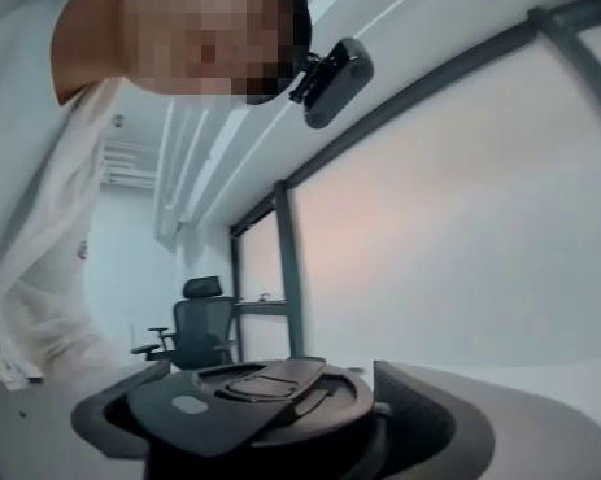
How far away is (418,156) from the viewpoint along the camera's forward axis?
2.588ft

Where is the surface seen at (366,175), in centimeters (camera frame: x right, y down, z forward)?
(33.2, -32.4, 97.9)

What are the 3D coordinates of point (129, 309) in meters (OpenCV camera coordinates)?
(-2.176, 0.828, 1.828)

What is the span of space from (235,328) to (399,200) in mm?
1753

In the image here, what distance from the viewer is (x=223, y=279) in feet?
6.168

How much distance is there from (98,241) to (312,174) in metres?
2.745

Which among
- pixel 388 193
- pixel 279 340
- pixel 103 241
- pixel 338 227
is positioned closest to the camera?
pixel 388 193

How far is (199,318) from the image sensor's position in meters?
1.276

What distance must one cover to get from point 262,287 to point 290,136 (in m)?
1.120

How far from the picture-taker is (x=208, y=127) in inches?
41.46

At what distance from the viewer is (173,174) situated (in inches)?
54.88

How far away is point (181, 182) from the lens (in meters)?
1.483

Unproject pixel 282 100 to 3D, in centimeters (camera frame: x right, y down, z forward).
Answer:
(-7.7, -76.8, 98.8)

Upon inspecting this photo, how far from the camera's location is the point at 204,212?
197.1cm

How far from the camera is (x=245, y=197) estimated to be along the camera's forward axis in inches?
62.60

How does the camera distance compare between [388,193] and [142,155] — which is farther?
[142,155]

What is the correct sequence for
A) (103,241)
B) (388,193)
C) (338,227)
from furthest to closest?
(103,241) > (338,227) > (388,193)

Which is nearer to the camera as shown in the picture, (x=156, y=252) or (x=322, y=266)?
(x=322, y=266)

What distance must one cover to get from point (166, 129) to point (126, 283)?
210.7cm

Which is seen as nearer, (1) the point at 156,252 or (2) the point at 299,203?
(2) the point at 299,203

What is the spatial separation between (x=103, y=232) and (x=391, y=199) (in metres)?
3.130

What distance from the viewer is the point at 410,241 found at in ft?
2.582

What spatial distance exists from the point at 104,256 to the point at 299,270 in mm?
2555
